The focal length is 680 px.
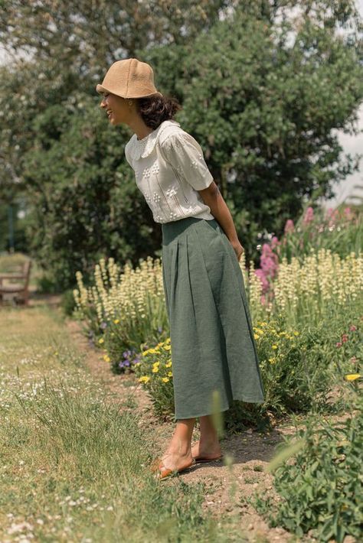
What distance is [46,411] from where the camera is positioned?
389cm

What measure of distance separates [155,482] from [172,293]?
88cm

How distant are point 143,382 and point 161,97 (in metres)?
1.86

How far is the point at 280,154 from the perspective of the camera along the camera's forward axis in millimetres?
9266

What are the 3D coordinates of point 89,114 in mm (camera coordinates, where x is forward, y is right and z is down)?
(9195, -1236, -2125)

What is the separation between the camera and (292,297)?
5.46 m

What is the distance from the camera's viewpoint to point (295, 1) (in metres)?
9.89

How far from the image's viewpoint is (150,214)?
9211 mm

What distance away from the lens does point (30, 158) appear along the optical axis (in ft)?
34.1

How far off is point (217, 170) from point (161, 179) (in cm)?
586

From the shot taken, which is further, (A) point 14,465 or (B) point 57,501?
(A) point 14,465

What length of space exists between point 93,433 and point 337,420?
1.34 m

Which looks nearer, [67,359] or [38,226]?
[67,359]

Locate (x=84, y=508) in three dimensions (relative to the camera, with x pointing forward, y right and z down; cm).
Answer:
(263, -37, 92)

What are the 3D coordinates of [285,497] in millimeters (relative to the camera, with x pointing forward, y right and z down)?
(2549, 388, 847)

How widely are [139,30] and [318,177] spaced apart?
11.8 feet

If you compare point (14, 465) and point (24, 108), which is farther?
point (24, 108)

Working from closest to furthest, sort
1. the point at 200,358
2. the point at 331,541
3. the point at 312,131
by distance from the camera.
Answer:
the point at 331,541, the point at 200,358, the point at 312,131

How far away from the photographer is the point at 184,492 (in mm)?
2918

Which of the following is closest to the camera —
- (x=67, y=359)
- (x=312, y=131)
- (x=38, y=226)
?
(x=67, y=359)

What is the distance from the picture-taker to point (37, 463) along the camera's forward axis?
3.23m

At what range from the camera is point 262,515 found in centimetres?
271

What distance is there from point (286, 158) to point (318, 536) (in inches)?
286
